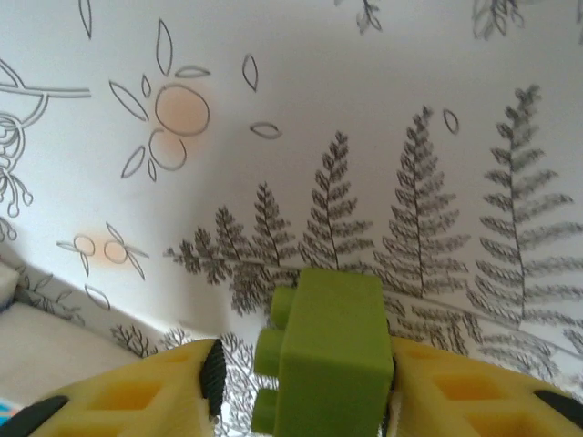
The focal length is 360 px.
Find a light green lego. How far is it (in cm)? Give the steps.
Location: (326, 352)
Edge pixels: (256, 350), (391, 357)
Apparent span = √((391 - 256)² + (357 - 350)²) = 135 px
Real span ≈ 2.4 cm
Depth = focal length · real span / apparent span = 360 · 2.4 / 135 = 6.4 cm
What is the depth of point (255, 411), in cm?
7.1
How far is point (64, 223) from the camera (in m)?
0.095
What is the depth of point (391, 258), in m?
0.085
